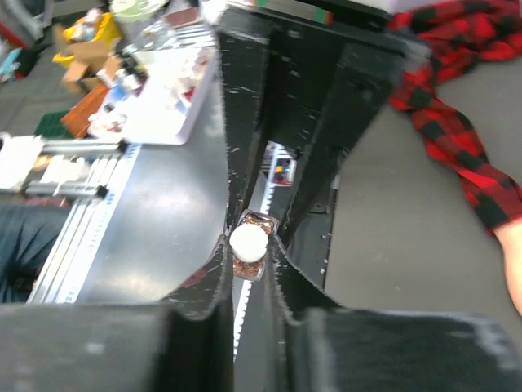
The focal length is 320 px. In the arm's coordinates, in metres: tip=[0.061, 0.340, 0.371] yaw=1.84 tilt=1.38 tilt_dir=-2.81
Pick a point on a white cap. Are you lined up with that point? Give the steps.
White cap: pixel (249, 238)
Going straight down, the gripper lands at: (252, 242)
Error right in the image ≈ 0.004 m
Error up in the image ≈ -0.005 m
Image right, in the arm's axes = (cos(yaw), sin(yaw)) = (cos(1.84), sin(1.84)) = (-0.266, 0.964)
Image up, in the arm's axes = (-sin(yaw), cos(yaw)) = (-0.964, -0.266)
Move = error right × image right + error up × image up = 0.004 × (-0.266, 0.964) + (-0.005) × (-0.964, -0.266) = (0.004, 0.005) m
Goal = tip + move = (0.061, 0.340) + (0.004, 0.005) = (0.065, 0.345) m
Length of the move = √(0.004² + 0.005²) = 0.006 m
Lined up (within 0.02 m)? 0.006 < 0.02, so yes
